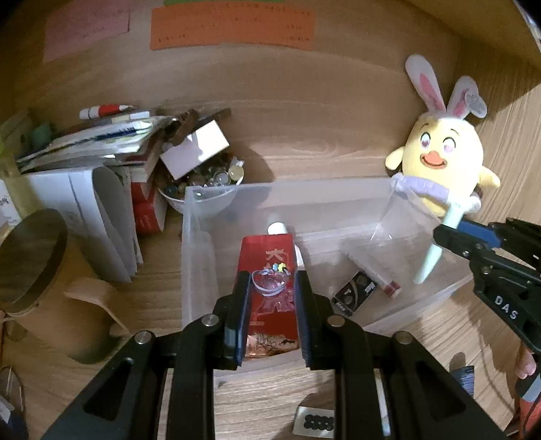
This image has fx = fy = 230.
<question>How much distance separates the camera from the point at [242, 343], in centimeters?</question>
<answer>7.1 cm</answer>
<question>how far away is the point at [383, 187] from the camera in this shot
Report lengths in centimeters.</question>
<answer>26.0 cm</answer>
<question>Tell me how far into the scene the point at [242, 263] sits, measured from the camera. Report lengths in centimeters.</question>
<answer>21.6 cm</answer>
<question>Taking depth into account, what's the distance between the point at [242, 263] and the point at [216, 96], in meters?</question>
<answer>0.211 m</answer>
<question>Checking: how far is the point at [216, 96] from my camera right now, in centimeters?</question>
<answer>25.6 cm</answer>
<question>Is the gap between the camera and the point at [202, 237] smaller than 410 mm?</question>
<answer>Yes</answer>
